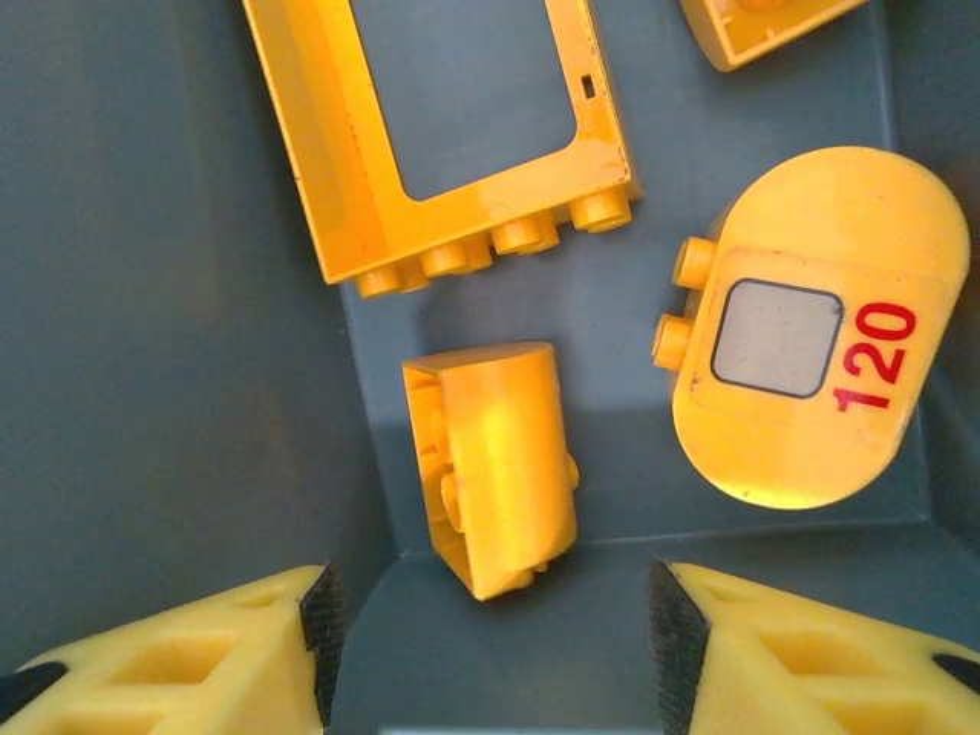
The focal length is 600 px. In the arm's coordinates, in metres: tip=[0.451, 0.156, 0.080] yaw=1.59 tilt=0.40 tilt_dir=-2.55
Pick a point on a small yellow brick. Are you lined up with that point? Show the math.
Small yellow brick: at (490, 467)
Spot straight below the gripper: (524, 527)
Gap right in the image ≈ -0.007 m
Gap up in the image ≈ 0.012 m
Image right, in the arm's axes = (cos(yaw), sin(yaw)) = (cos(1.59), sin(1.59)) = (-0.019, 1.000)
Image up, in the arm's axes = (-sin(yaw), cos(yaw)) = (-1.000, -0.019)
Move = gap right × image right + gap up × image up = -0.007 × (-0.019, 1.000) + 0.012 × (-1.000, -0.019) = (-0.012, -0.007) m
Goal = tip + move = (0.451, 0.156) + (-0.012, -0.007) = (0.439, 0.149) m
Length of the move = √((-0.012)² + (-0.007)²) = 0.014 m
Lined up (within 0.02 m)? 0.014 < 0.02, so yes
